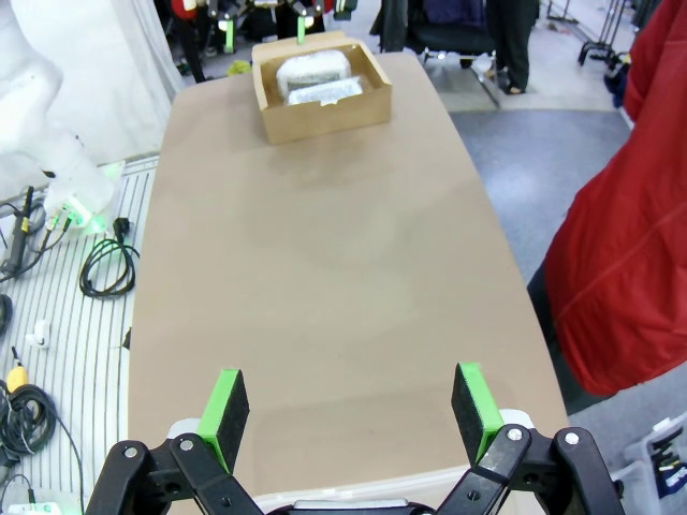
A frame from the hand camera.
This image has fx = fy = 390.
The picture puts point [439, 341] at a depth of fifty centimetres.
The picture puts point [84, 39] at a depth of one hundred twenty-six centimetres.
The picture puts point [549, 155] at a depth of one hundred ninety-two centimetres.
The picture puts point [213, 86] at a depth of eighty-five centimetres.
The picture puts point [319, 195] at a depth of sixty-four centimetres.
